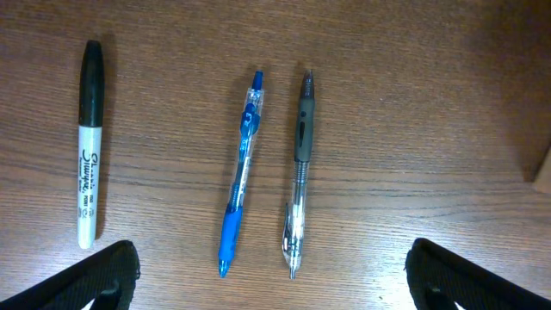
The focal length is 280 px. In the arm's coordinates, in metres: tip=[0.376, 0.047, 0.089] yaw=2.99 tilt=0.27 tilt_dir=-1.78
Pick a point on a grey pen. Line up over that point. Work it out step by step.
Grey pen: at (295, 207)
Where the gripper would land: (272, 177)
Gap right in the image ≈ 0.016 m
Gap up in the image ≈ -0.020 m
Image right, in the arm's axes = (cos(yaw), sin(yaw)) = (cos(2.99), sin(2.99)) = (-0.989, 0.151)
Image up, in the arm's axes = (-sin(yaw), cos(yaw)) = (-0.151, -0.989)
Move = gap right × image right + gap up × image up = 0.016 × (-0.989, 0.151) + (-0.020) × (-0.151, -0.989) = (-0.013, 0.022) m
New position = tip + move = (0.376, 0.047) + (-0.013, 0.022) = (0.363, 0.069) m
Length of the move = √((-0.013)² + 0.022²) = 0.026 m
Lined up already (within 0.02 m)? 0.026 ≥ 0.02, so no
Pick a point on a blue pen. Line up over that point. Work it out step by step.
Blue pen: at (255, 93)
Where the gripper would land: (272, 177)
Gap right in the image ≈ -0.011 m
Gap up in the image ≈ 0.056 m
Image right, in the arm's axes = (cos(yaw), sin(yaw)) = (cos(2.99), sin(2.99)) = (-0.989, 0.151)
Image up, in the arm's axes = (-sin(yaw), cos(yaw)) = (-0.151, -0.989)
Move = gap right × image right + gap up × image up = -0.011 × (-0.989, 0.151) + 0.056 × (-0.151, -0.989) = (0.002, -0.057) m
New position = tip + move = (0.376, 0.047) + (0.002, -0.057) = (0.378, -0.010) m
Length of the move = √(0.002² + (-0.057)²) = 0.057 m
Lined up already (within 0.02 m)? 0.057 ≥ 0.02, so no
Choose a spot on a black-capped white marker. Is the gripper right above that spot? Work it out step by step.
Black-capped white marker: at (92, 78)
Where the gripper would land: (272, 177)
Gap right in the image ≈ -0.107 m
Gap up in the image ≈ 0.064 m
Image right, in the arm's axes = (cos(yaw), sin(yaw)) = (cos(2.99), sin(2.99)) = (-0.989, 0.151)
Image up, in the arm's axes = (-sin(yaw), cos(yaw)) = (-0.151, -0.989)
Move = gap right × image right + gap up × image up = -0.107 × (-0.989, 0.151) + 0.064 × (-0.151, -0.989) = (0.096, -0.079) m
New position = tip + move = (0.376, 0.047) + (0.096, -0.079) = (0.472, -0.032) m
Length of the move = √(0.096² + (-0.079)²) = 0.124 m
Lined up (within 0.02 m)? 0.124 ≥ 0.02, so no
